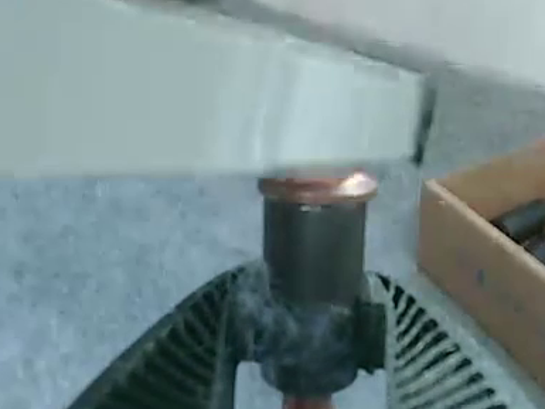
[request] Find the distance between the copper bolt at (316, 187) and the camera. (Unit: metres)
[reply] 0.11m
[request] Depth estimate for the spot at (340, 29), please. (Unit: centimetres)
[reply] 65cm
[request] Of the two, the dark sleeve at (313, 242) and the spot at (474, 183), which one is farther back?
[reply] The spot at (474, 183)
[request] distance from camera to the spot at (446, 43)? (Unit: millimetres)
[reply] 553mm
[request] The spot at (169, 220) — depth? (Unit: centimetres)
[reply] 38cm
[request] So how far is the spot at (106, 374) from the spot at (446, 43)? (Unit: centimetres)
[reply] 52cm
